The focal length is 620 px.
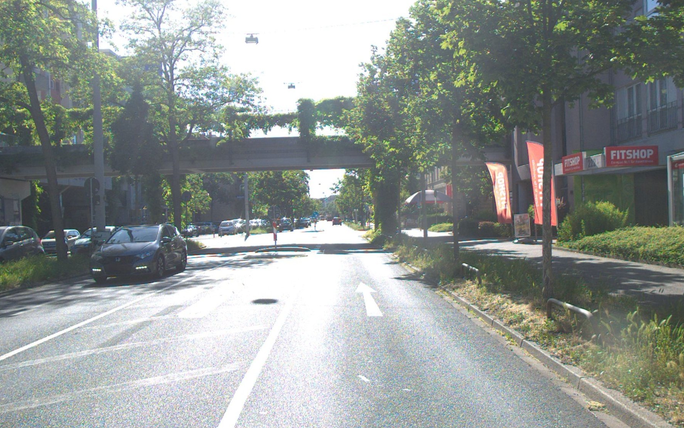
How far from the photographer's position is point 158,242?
58.1 feet

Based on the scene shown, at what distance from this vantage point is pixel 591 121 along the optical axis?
93.4 ft

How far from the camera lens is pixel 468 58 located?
29.1ft

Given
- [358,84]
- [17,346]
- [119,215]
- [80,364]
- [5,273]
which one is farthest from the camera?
[119,215]

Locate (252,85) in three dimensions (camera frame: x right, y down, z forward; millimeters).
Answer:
(-4877, -6683, 34012)

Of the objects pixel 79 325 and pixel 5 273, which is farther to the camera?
pixel 5 273

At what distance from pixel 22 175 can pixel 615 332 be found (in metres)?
39.5

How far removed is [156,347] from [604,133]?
26.0 m

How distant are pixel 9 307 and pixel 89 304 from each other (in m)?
1.69

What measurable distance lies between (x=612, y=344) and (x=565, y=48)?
12.6 ft

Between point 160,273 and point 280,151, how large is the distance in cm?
2241

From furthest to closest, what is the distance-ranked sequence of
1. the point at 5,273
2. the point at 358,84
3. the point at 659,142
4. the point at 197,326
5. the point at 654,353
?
the point at 659,142, the point at 358,84, the point at 5,273, the point at 197,326, the point at 654,353

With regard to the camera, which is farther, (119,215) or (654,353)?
(119,215)

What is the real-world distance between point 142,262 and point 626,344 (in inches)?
520

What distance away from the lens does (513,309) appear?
8.77 metres

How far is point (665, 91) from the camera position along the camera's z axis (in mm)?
24618

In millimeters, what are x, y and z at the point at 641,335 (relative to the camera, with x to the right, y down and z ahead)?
(2773, 1069, 5690)

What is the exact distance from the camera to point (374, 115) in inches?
857

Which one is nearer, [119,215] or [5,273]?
[5,273]

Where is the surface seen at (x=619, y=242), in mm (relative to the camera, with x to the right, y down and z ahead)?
(7112, 690, 15753)

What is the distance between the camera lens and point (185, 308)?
35.1 feet

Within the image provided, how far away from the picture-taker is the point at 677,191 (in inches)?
877

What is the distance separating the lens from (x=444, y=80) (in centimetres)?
1397
